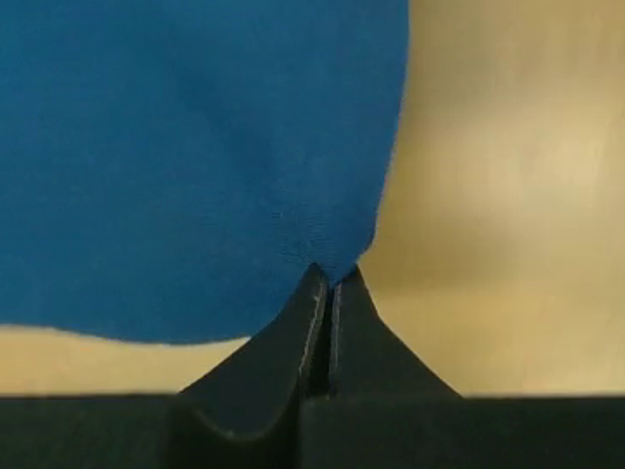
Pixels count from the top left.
Depth of the spot at x=497, y=184 from the viewer?
A) 32.6 cm
B) 51.7 cm
Answer: A
Depth reading at the spot at x=165, y=78?
A) 32.6 cm
B) 66.2 cm
Answer: A
Nearer to camera: the spot at x=620, y=153, or the spot at x=447, y=411?
A) the spot at x=620, y=153
B) the spot at x=447, y=411
Answer: B
Distance from the spot at x=160, y=189 to the spot at x=165, y=78?
A) 5.3 cm
B) 2.7 cm
C) 10.3 cm
Answer: A
